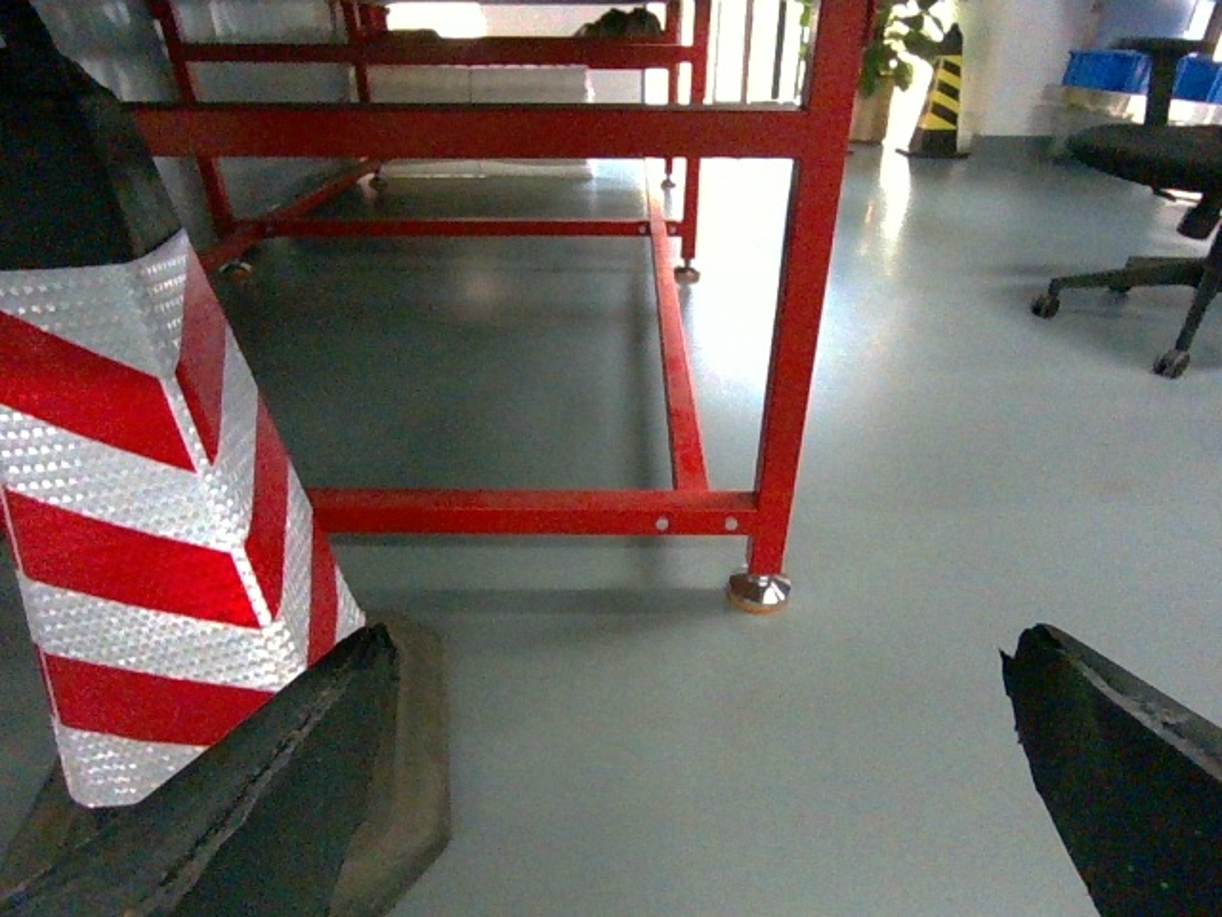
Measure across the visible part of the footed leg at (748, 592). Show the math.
Real size ≈ 7.8 cm
Endpoints: (726, 590), (789, 597)
Size in the image = √((789 − 726)² + (597 − 590)²) = 63 px
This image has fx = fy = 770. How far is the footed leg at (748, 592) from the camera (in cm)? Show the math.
Distance from the camera = focal length × real size / size in the image = 770 × 7.8 / 63 = 95.3 cm
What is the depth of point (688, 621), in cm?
94.5
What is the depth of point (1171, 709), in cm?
8.2
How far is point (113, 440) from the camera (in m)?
0.49
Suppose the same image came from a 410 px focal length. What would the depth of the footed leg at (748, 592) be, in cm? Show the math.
Distance from the camera = focal length × real size / size in the image = 410 × 7.8 / 63 = 50.8 cm
